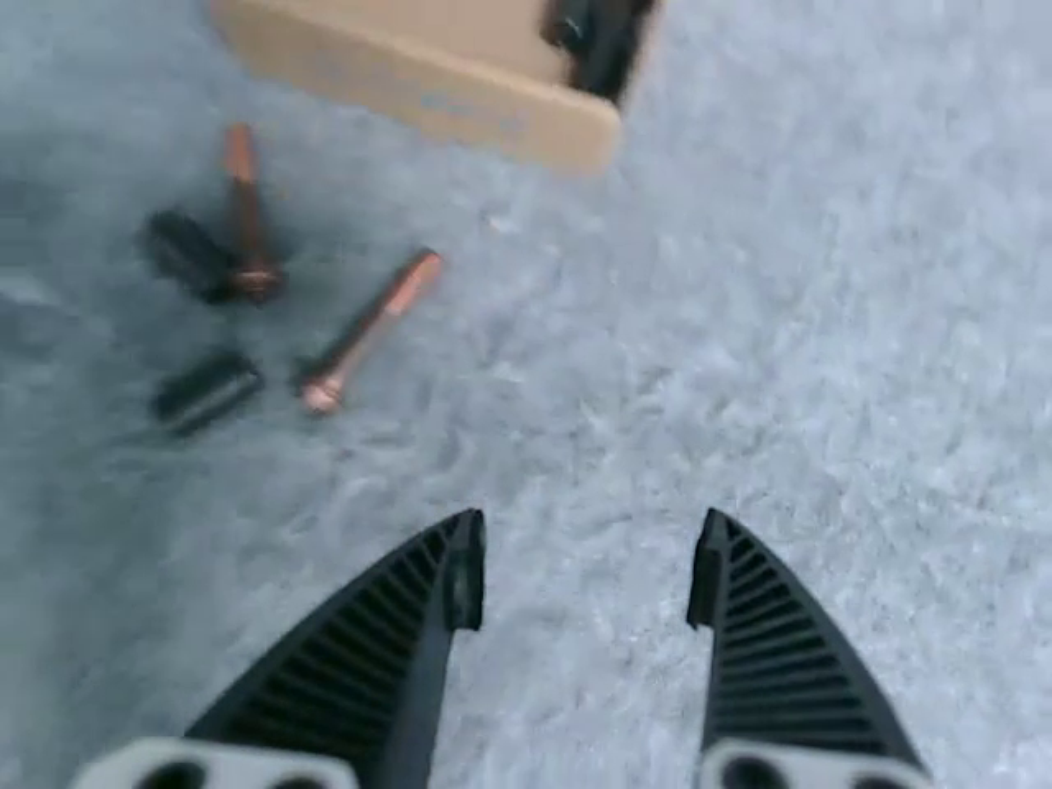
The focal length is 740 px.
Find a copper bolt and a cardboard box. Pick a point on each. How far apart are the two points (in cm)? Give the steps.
Copper bolt: pixel (322, 390), depth: about 26.7 cm
Cardboard box: pixel (466, 69), depth: about 25.0 cm
Difference in the image plane: about 12.0 cm
Depth difference = 26.7 - 25.0 = 1.7 cm
Straight-line distance = sqrt(difference in the image plane^2 + depth difference^2) = sqrt(12.0^2 + 1.7^2) = 12.1 cm
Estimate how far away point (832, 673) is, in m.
0.089
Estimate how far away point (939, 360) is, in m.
0.297
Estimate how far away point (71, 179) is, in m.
0.289
